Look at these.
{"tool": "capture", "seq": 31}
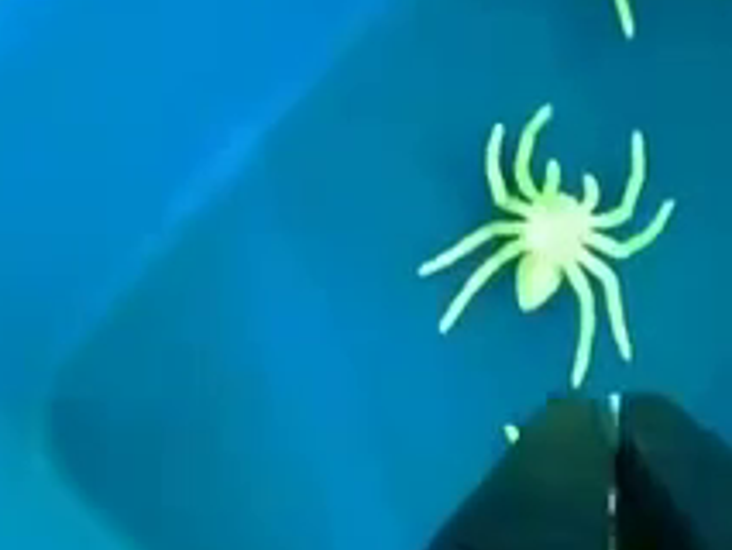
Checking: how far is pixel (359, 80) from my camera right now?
151 mm from the camera.
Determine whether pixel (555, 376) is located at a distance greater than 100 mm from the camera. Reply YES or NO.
YES.
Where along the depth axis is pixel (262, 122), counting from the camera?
The camera is 155 mm from pixel (262, 122).
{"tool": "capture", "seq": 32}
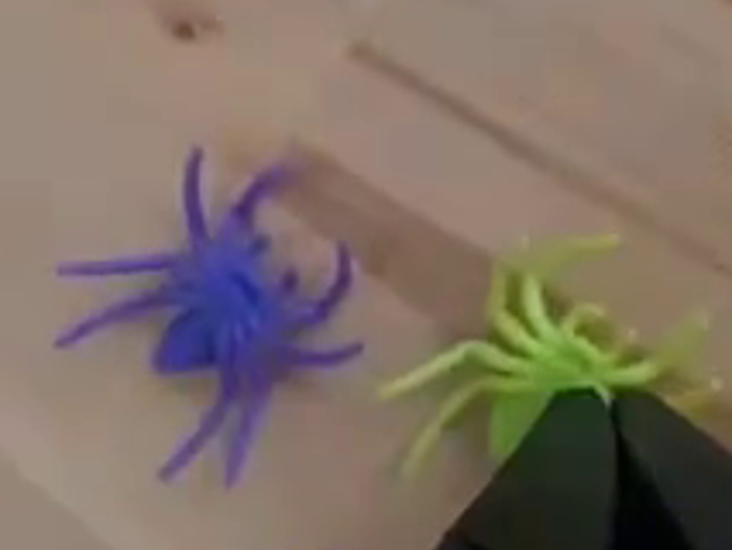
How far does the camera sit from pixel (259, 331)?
That's 123 mm.
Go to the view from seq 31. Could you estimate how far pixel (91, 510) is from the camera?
176 mm, roughly.
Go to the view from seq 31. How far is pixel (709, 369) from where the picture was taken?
145 mm or so.
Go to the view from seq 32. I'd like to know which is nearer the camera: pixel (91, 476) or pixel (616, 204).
Closer: pixel (616, 204)
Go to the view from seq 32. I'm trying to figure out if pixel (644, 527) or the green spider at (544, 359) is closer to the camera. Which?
Pixel (644, 527) is the nearer one.
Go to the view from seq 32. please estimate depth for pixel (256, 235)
Depth: 122 mm.
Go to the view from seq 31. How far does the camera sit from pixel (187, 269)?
Looks like 164 mm.
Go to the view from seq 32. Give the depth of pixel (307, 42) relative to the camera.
The depth is 118 mm.
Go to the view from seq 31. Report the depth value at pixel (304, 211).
Roughly 157 mm from the viewpoint.
